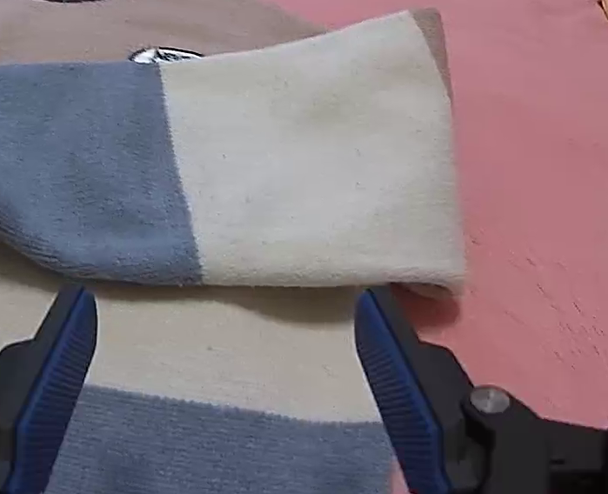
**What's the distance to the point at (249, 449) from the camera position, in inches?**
about 6.6 in

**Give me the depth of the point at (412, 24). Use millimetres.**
about 271 mm

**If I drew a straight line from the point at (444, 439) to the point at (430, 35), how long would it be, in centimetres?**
about 24.4 cm

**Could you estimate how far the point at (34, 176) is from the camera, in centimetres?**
about 19.3 cm

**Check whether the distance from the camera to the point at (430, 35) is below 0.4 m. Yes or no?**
yes

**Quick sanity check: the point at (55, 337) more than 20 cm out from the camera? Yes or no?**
no

